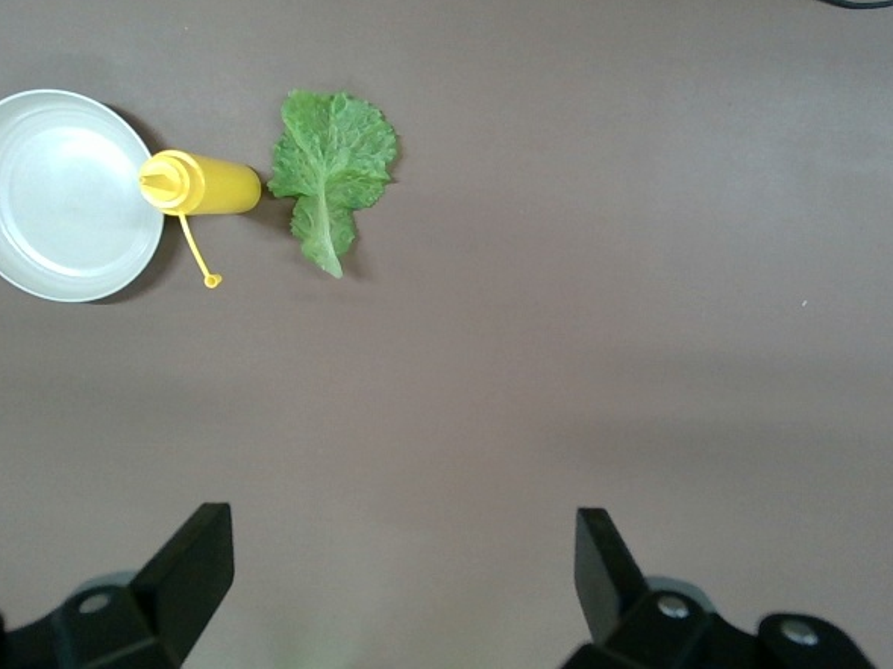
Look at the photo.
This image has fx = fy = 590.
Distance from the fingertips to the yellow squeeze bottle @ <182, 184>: 35.1 cm.
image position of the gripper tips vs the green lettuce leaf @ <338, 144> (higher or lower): Lower.
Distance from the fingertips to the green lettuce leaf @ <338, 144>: 44.8 cm.
